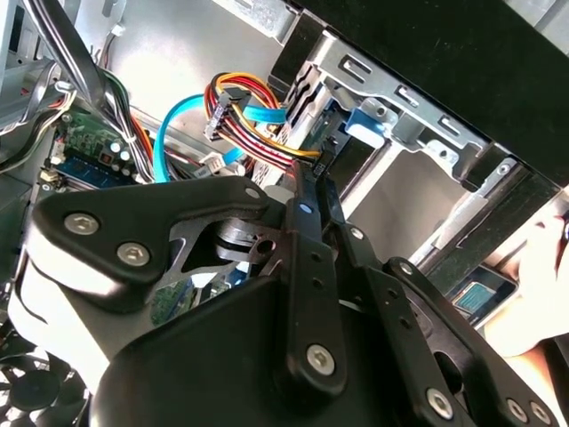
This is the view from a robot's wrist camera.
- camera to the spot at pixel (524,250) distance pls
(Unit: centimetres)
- Close to 38.1 cm.
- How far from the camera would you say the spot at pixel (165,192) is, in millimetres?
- I'd estimate 92 mm.
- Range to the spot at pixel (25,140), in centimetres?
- It's about 29.4 cm away.
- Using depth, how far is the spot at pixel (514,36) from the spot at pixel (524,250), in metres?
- Estimated: 0.338 m.
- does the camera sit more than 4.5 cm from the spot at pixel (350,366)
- Yes.
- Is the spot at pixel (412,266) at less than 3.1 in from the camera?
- No.
